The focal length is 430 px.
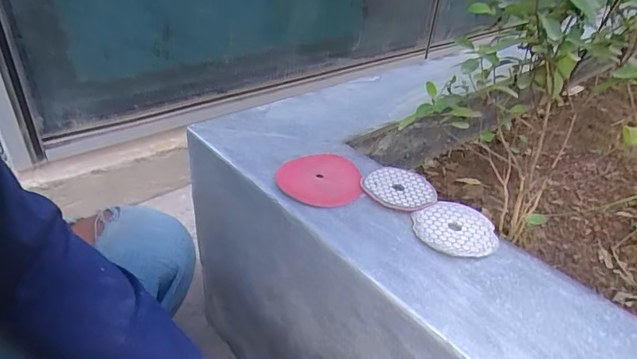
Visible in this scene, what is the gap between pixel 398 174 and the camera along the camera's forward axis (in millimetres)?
500

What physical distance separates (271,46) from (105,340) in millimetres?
880

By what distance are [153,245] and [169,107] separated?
2.164 feet

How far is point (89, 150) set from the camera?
35.91 inches

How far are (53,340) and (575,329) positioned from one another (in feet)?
1.356

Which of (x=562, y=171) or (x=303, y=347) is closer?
(x=303, y=347)

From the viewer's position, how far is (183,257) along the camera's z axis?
0.434m

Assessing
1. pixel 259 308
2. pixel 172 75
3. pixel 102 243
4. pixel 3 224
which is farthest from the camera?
pixel 172 75

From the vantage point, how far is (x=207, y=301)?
74.3 cm

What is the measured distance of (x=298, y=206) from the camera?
439mm

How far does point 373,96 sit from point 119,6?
23.16 inches

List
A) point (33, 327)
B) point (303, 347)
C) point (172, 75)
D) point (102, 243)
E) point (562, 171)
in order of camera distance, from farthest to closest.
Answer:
point (172, 75) > point (562, 171) > point (303, 347) > point (102, 243) > point (33, 327)

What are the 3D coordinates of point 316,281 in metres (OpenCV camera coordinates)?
(-0.002, 0.104, 0.439)

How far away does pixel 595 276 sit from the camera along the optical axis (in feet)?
1.748

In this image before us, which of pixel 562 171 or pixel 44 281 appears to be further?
pixel 562 171

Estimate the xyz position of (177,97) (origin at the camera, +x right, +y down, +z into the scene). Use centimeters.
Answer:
(-33.7, -19.4, 101.7)

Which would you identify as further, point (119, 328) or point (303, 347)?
point (303, 347)

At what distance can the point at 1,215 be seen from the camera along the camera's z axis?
0.292 metres

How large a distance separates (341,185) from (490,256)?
166 mm

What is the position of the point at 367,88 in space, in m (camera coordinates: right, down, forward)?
(0.082, -0.151, 0.712)

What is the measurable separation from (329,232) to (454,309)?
13.1 cm

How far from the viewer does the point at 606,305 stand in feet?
1.200

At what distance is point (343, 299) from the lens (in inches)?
16.07
